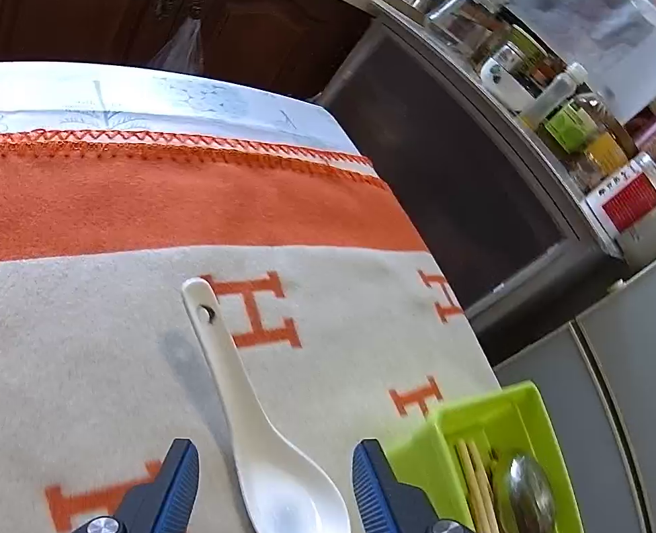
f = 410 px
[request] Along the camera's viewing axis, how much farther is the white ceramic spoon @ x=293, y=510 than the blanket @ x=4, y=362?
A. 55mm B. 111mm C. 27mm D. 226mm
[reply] C
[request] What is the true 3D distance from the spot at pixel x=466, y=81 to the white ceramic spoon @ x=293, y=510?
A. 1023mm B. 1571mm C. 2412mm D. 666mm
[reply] D
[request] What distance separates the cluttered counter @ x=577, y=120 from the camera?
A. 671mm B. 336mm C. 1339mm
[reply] A
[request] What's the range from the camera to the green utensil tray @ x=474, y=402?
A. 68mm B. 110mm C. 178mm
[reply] C
